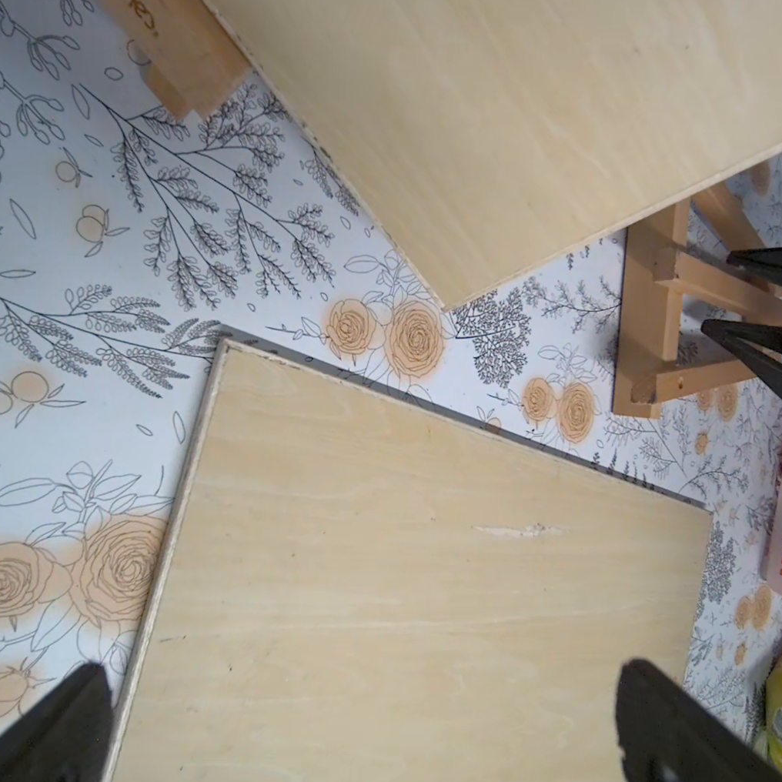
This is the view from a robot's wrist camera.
side-to-side offset of the wooden ledge from fingertips
(A) 5.9 centimetres to the left (B) 5.9 centimetres to the right
Answer: A
What is the vertical displacement of the wooden ledge from the gripper axis in the tool frame?
(A) 10.7 centimetres up (B) 10.7 centimetres down
Answer: A
How much more forward travel do the fingers need to be level with the wooden ledge?
(A) 8.7 centimetres (B) 12.9 centimetres
Answer: B
